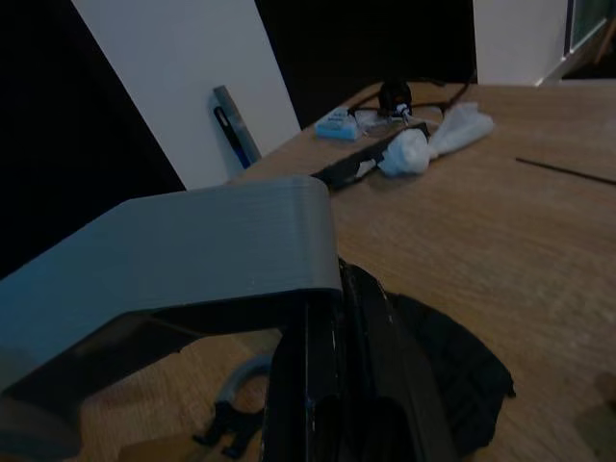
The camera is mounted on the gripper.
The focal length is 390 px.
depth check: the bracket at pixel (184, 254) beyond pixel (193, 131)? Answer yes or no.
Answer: No.
